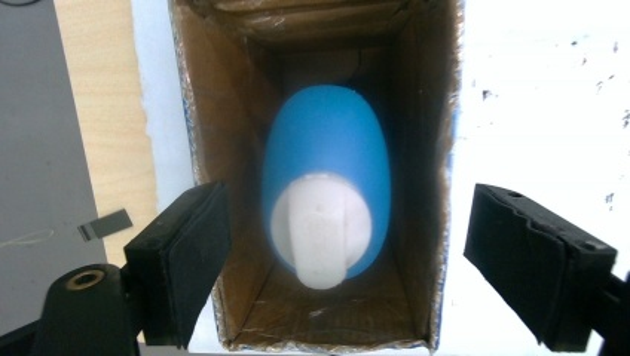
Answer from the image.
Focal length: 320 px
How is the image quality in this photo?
The image is somewhat soft and grainy, with the white surface on the right overexposed.
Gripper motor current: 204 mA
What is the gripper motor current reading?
The gripper motor current is 204 mA.
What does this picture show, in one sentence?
It shows a robot gripper positioned above an open box that holds a blue container with a white top.
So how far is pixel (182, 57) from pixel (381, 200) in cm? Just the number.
9.5
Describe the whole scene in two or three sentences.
A blue bottle-like object with a white pump-style top sits inside an open brown-lined box, seen from above. Two black gripper fingers reach in from the left and right sides. The box rests on a white surface, with a strip of light wood and a grey area visible at the left.
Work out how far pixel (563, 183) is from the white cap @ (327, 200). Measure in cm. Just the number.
28.2
